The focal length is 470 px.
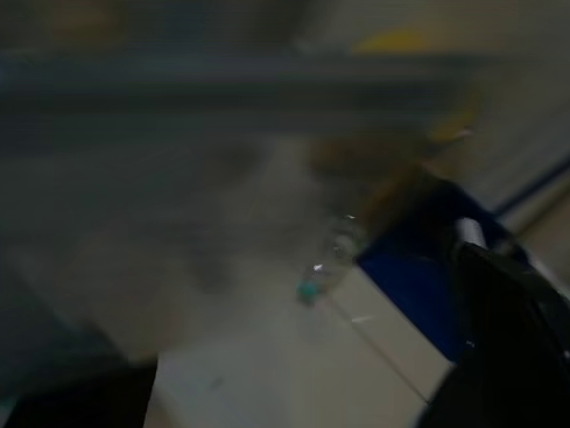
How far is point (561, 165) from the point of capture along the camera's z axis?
2.826ft

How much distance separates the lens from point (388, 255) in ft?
3.086

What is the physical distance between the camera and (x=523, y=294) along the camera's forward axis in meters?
0.077

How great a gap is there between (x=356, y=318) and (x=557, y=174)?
46.7cm

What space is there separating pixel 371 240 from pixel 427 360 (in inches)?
9.62

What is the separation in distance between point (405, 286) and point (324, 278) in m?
0.178

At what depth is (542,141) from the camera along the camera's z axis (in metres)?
0.827

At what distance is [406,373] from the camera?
85.3cm

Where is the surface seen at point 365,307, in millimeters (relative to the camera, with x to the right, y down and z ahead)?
(151, 174, 884)

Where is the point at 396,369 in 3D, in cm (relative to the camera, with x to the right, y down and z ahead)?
(20.2, 27.9, 85.2)

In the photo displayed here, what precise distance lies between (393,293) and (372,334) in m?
0.096

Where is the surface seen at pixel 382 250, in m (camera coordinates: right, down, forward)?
(0.196, 0.072, 0.941)

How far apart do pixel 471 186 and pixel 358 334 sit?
36.9cm

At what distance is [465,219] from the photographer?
92.7 cm

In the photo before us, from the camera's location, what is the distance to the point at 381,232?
915mm

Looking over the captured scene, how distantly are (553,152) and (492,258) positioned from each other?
877 millimetres

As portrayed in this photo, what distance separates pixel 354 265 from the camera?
0.918 metres

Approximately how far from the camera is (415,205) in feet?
2.900
